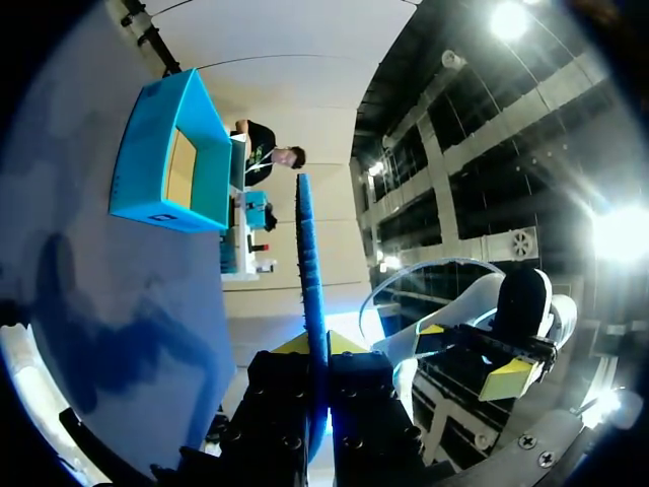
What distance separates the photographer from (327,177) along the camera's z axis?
2658 mm

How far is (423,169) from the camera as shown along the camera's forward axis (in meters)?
4.09

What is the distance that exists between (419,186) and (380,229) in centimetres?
187.1

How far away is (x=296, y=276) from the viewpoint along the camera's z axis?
87.28 inches

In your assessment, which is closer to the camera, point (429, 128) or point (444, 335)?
point (444, 335)

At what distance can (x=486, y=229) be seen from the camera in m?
2.91

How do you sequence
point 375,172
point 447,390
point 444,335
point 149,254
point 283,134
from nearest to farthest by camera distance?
point 444,335
point 149,254
point 283,134
point 447,390
point 375,172

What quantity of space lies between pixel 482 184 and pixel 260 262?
368.4 cm

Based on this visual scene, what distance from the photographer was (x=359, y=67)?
145.0cm

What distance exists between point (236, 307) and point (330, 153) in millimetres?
2153

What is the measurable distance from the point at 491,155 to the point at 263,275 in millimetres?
3899

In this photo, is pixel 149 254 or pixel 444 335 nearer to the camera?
pixel 444 335

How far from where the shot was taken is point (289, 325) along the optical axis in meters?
2.04

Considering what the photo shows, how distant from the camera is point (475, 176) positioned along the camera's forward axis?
294.1 cm

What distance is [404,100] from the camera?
12.888ft

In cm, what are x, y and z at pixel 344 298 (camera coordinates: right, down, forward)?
(22.4, 51.7, 216.7)

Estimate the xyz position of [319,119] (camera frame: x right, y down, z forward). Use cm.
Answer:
(-3.0, -149.1, 215.4)

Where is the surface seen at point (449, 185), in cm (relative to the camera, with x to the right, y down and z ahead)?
(246.7, -123.1, 351.0)

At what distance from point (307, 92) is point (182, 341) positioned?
7.549 feet

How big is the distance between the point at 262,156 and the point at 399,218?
4210 millimetres

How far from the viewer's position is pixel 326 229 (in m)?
2.45

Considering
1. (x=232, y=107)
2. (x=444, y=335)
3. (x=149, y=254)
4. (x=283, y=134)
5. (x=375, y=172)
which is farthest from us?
(x=375, y=172)

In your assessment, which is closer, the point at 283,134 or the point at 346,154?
the point at 283,134
